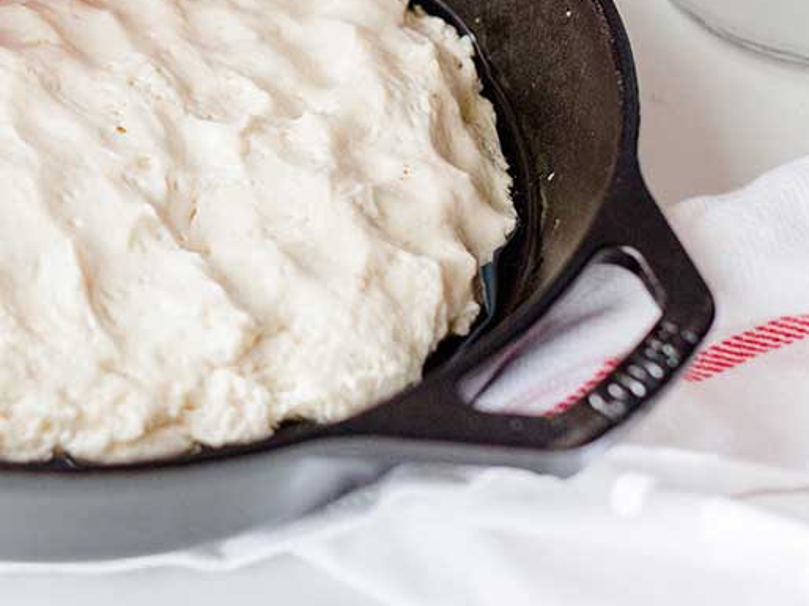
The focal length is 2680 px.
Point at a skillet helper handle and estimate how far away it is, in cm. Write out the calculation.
Location: (608, 391)
Edges: (400, 460), (690, 263)
Apparent size = sqrt((690 - 400)^2 + (460 - 263)^2) = 351 px
Real size ≈ 7.1 cm
Depth = focal length * real size / apparent size = 2680 * 7.1 / 351 = 54.2 cm
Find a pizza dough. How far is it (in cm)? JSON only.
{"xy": [85, 195], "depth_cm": 62.0}
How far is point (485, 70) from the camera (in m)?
0.703
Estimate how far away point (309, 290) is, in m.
0.602
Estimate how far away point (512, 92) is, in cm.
69.3
